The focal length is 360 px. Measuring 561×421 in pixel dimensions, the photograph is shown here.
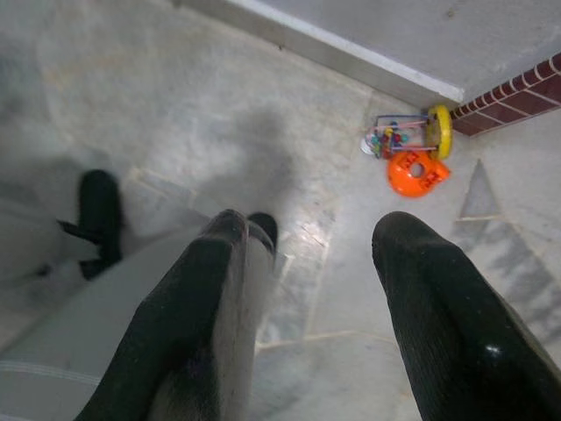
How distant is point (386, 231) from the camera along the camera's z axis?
3.65 inches

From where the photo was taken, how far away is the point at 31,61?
0.63 metres

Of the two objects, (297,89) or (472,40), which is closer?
(472,40)

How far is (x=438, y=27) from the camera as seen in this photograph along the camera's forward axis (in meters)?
0.42

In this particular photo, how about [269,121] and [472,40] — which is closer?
[472,40]

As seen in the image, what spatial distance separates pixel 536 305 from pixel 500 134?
1.027 feet

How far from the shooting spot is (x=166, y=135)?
634mm

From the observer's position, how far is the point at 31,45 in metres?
0.63

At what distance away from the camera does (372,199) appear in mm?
631

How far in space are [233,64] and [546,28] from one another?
0.45 metres

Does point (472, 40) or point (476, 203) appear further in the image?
point (476, 203)

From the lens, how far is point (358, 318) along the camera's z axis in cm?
63.7

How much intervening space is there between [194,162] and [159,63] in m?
0.18

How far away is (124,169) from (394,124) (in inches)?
19.02

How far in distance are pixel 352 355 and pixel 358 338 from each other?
0.03 metres

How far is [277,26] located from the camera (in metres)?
0.56

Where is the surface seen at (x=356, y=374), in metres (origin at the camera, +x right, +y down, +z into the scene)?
(0.137, 0.305, 0.640)

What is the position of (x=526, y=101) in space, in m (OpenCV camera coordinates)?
(0.304, -0.129, 0.440)

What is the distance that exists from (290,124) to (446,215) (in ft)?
1.05

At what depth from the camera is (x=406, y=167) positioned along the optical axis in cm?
60.8

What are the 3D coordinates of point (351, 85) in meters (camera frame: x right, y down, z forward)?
(0.125, -0.210, 0.624)
